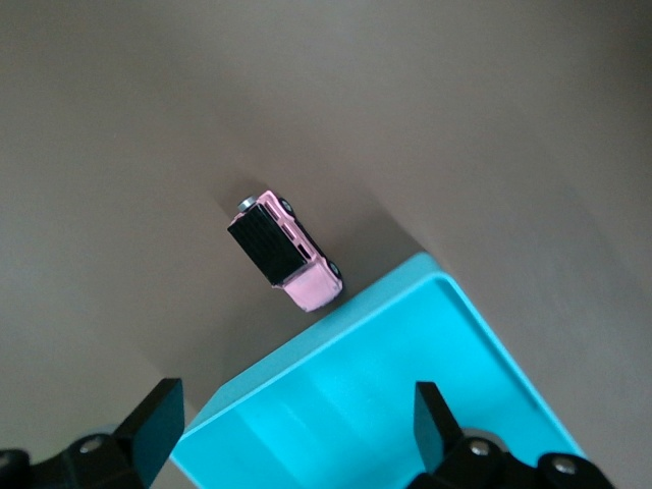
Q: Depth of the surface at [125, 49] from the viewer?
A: 37.7 cm.
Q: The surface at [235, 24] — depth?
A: 36.2 cm.
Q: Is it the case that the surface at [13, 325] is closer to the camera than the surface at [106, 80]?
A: Nope.
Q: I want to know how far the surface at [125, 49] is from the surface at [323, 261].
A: 28.0 cm.
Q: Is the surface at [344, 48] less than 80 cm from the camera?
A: Yep.
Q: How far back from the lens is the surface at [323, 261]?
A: 38.2 cm.
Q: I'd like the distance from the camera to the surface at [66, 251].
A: 43.7 cm.
